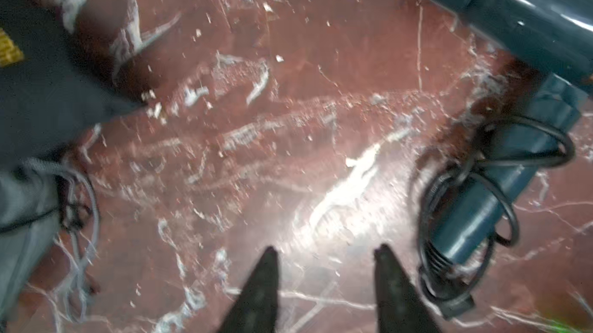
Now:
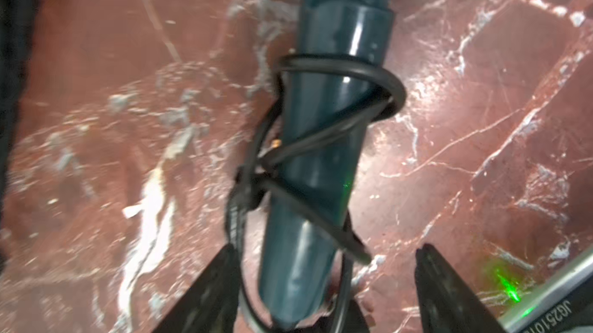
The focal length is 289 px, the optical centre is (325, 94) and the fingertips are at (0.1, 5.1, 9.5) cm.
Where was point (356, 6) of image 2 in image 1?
[566, 105]
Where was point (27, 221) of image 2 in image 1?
[290, 143]
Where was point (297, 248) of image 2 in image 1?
[478, 216]
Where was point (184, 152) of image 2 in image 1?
[398, 141]
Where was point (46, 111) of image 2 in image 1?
[335, 89]
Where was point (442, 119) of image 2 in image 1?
[566, 185]
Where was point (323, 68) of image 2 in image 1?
[538, 127]
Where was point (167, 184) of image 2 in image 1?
[379, 156]
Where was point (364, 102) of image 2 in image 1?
[551, 154]
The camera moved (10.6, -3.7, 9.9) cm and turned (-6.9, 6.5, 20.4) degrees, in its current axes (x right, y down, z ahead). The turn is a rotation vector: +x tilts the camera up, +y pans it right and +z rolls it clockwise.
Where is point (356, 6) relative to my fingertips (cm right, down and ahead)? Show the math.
In image 1: (566, 105)
Lens distortion: small
With the camera's turn undone = (566, 105) rotated by (6.9, -6.5, -20.4) degrees = (503, -3)
Shift in x = 503 - 356 = 147 px
Pixels from centre = 503 - 325 = 178 px
Depth = (focal length * move right - pixels from centre * move ahead) / shift = (289 * 10.6 - 178 * 9.9) / 147 = (3063.4 - 1762.2) / 147 = 1301.2 / 147 = 8.9 cm
Right of the camera ~ 0.9 cm
Down from the camera ~ -2.5 cm
From the fingertips = (right, down, depth) - fingertips = (0.9, -2.5, 8.9) - (0.1, 5.1, 9.5) = (0.8, -7.6, -0.6) cm
Between the fingers? no
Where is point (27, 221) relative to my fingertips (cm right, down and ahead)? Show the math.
In image 1: (290, 143)
Lens distortion: small
With the camera's turn undone = (290, 143) rotated by (6.9, -6.5, -20.4) degrees = (271, 124)
Shift in x = 271 - 27 = 244 px
Pixels from centre = 271 - 325 = -54 px
Depth = (focal length * move right - pixels from centre * move ahead) / shift = (289 * 10.6 - (-54) * 9.9) / 244 = (3063.4 - (-534.6)) / 244 = 3598 / 244 = 14.7 cm
Right of the camera ~ -15.2 cm
Down from the camera ~ 6.1 cm
From the fingertips = (right, down, depth) - fingertips = (-15.2, 6.1, 14.7) - (0.1, 5.1, 9.5) = (-15.3, 1.0, 5.2) cm
Between the fingers? no
